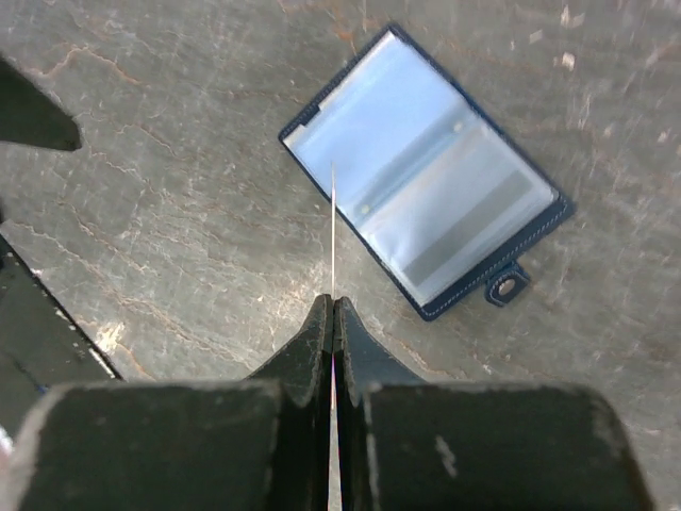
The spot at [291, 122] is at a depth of 28cm.
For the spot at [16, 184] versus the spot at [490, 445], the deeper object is the spot at [16, 184].
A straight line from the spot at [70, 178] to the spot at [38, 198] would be 4cm long.
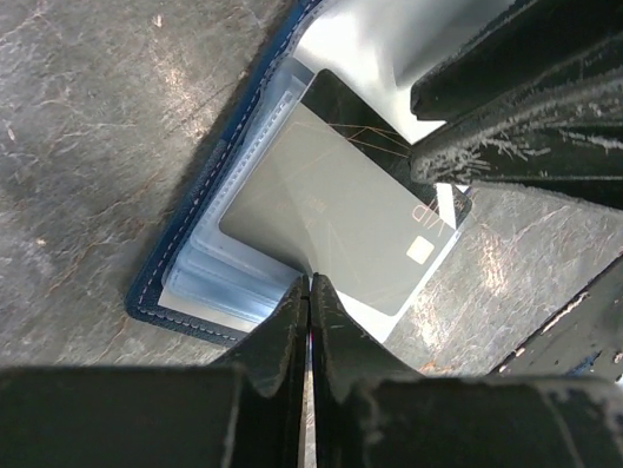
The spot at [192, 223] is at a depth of 13cm.
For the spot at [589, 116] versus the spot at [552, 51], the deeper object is the spot at [552, 51].
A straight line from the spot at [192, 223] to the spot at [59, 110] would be 4cm long.
